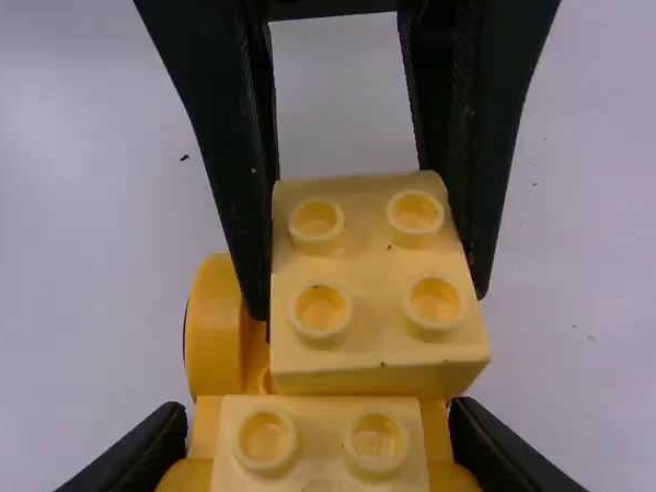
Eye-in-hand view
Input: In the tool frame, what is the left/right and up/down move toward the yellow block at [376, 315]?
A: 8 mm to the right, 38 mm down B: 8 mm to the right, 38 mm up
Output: B
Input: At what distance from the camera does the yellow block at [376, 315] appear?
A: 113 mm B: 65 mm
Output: B
